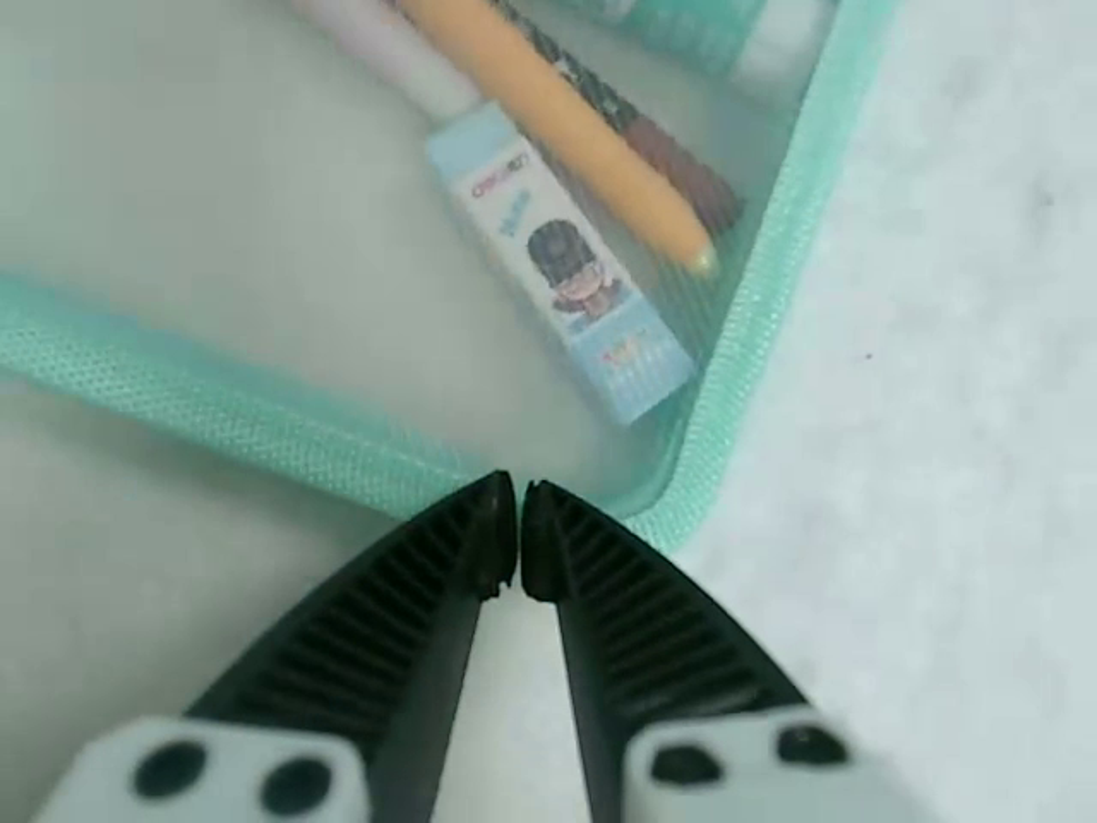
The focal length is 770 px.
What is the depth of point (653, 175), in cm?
15.2
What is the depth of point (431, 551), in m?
0.114
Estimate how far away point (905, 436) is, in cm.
15.9
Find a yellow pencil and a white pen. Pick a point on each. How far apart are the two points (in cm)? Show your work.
Yellow pencil: pixel (470, 33), depth ≈ 15.1 cm
White pen: pixel (371, 30), depth ≈ 15.5 cm
Gap in the image plane ≈ 2.0 cm
Depth gap = 15.5 - 15.1 = 0.4 cm
Total distance = sqrt(gap in the image plane^2 + depth gap^2) = sqrt(2.0^2 + 0.4^2) = 2.0 cm
